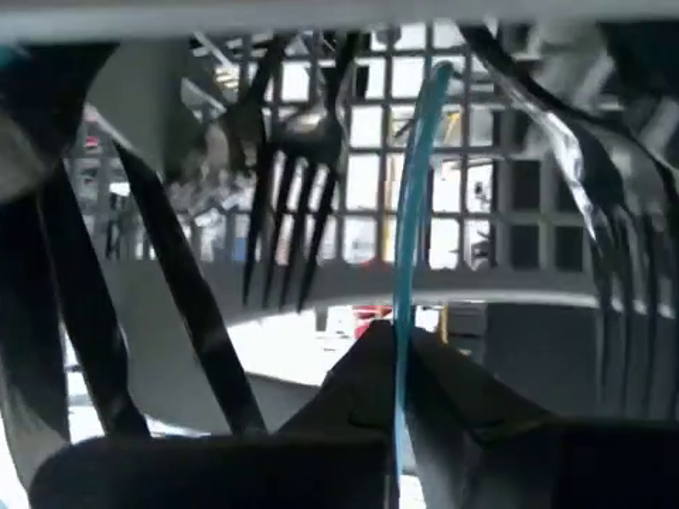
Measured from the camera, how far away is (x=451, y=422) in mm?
62

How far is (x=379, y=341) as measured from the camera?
0.294ft

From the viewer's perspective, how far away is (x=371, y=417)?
0.061 metres

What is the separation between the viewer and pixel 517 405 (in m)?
0.064

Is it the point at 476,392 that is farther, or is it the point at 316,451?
the point at 476,392

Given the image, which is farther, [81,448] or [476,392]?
[476,392]

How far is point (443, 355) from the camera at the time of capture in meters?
0.082

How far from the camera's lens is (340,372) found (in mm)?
75

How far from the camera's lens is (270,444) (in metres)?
0.034

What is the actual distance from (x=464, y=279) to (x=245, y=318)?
0.056m

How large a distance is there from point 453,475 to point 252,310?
67mm

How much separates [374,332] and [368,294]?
0.022 metres

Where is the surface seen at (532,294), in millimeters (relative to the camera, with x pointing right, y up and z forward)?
(49, -10, 115)

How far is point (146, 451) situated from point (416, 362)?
0.182 feet

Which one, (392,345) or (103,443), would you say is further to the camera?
(392,345)

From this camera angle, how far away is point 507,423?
5.8 centimetres

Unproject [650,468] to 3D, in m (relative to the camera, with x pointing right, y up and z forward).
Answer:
(0.024, -0.017, 0.035)

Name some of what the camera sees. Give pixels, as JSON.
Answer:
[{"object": "blue handle", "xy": [418, 212]}]
